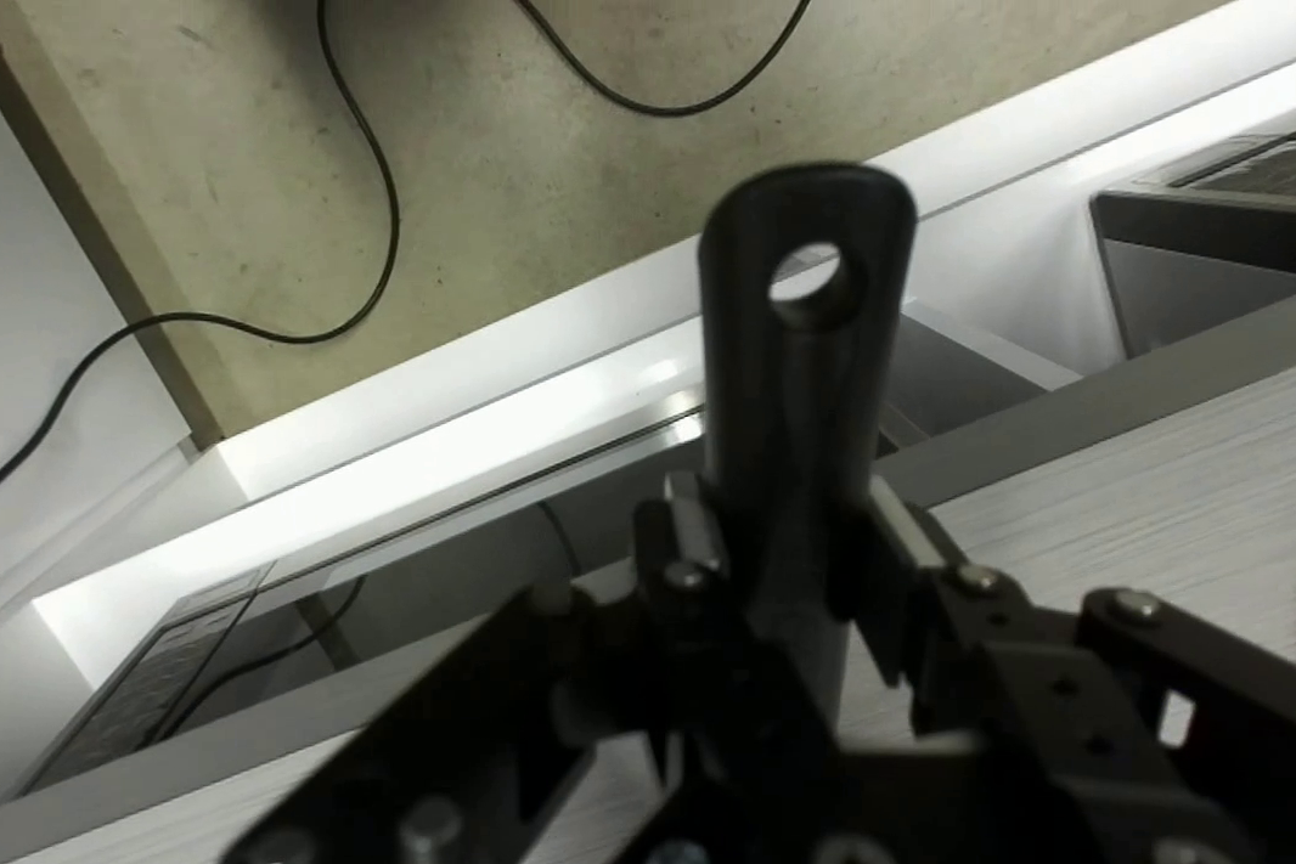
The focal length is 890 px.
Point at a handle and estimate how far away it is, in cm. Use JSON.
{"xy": [793, 350], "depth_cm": 12.8}
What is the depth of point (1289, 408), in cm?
22.6
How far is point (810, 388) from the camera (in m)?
0.13
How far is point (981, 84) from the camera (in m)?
1.09
